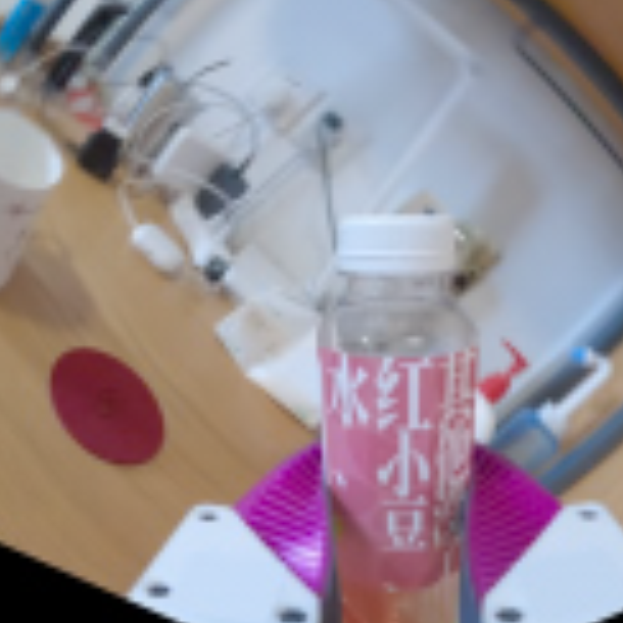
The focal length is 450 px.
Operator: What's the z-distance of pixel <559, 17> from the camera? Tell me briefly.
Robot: About 36.5 cm from the camera.
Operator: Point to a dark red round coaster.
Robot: <109, 405>
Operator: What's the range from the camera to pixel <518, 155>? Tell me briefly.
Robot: The depth is 52.2 cm.
